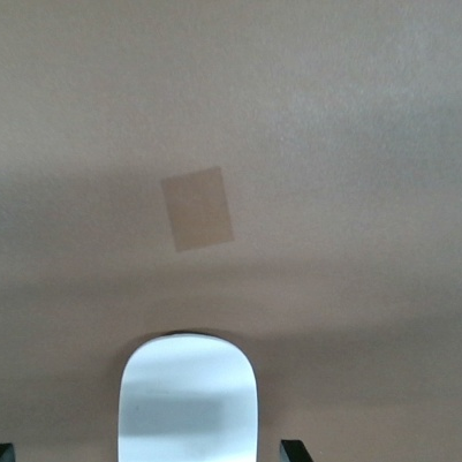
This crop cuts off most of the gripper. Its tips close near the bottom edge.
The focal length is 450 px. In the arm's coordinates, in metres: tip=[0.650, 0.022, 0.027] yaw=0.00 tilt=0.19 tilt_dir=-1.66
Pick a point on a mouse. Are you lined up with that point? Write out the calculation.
Mouse: at (188, 409)
Spot straight below the gripper: (153, 417)
Error right in the picture ≈ 0.014 m
Error up in the picture ≈ 0.003 m
Picture right, in the arm's axes = (cos(yaw), sin(yaw)) = (cos(0.00), sin(0.00)) = (1.000, 0.000)
Picture up, in the arm's axes = (-sin(yaw), cos(yaw)) = (0.000, 1.000)
Move = error right × picture right + error up × picture up = 0.014 × (1.000, 0.000) + 0.003 × (0.000, 1.000) = (0.014, 0.003) m
Target = tip + move = (0.650, 0.022) + (0.014, 0.003) = (0.664, 0.025) m
Distance to move = √(0.014² + 0.003²) = 0.014 m
Lined up (within 0.02 m)? 0.014 < 0.02, so yes
